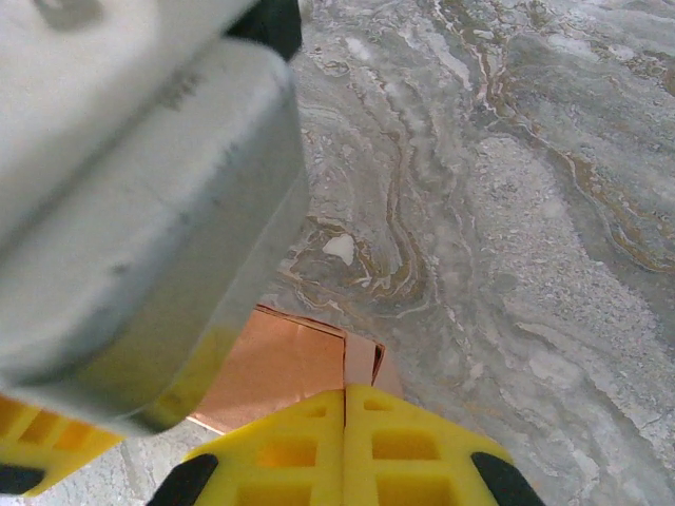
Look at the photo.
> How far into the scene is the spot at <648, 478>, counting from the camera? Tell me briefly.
Maybe 17.9 cm.
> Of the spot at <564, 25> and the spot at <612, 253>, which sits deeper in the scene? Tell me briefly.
Looks like the spot at <564, 25>.
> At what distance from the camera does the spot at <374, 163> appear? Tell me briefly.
I'd say 28.0 cm.
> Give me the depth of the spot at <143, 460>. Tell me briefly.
It's roughly 22.6 cm from the lens.
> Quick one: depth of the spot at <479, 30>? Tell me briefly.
About 31.4 cm from the camera.
